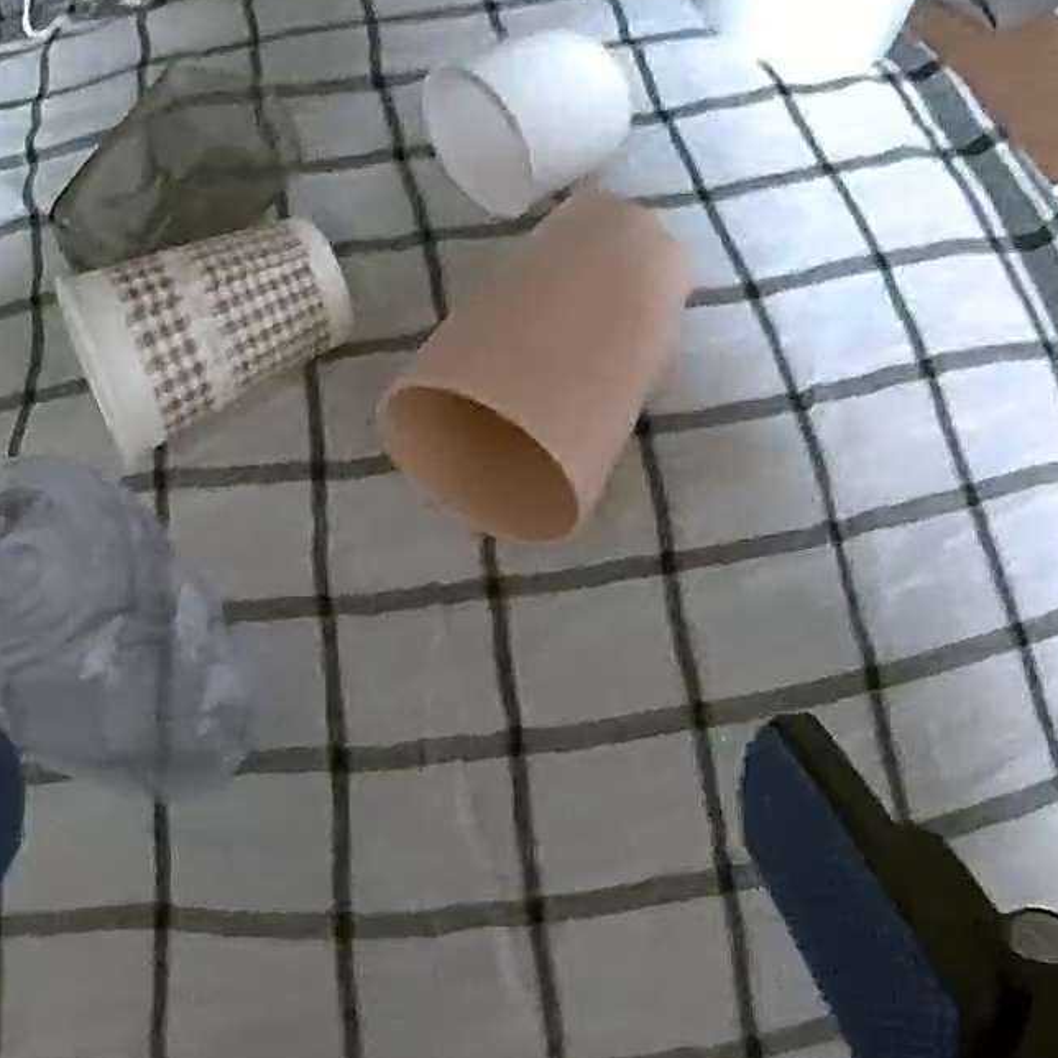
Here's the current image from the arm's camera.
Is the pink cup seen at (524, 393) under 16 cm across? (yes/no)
yes
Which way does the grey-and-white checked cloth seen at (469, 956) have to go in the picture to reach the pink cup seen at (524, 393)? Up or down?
up
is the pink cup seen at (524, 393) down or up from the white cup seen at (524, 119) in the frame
down
